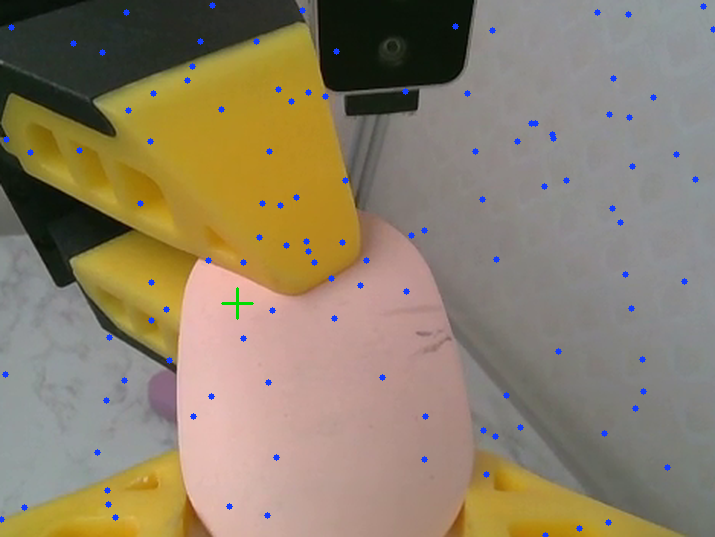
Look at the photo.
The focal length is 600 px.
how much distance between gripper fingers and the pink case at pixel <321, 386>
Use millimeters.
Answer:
20
